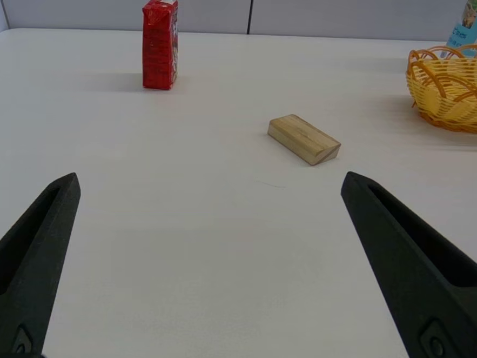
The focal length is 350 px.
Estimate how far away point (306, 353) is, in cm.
17.5
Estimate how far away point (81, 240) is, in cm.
23.0
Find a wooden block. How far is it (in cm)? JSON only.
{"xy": [298, 136], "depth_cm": 31.0}
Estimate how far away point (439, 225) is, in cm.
24.9
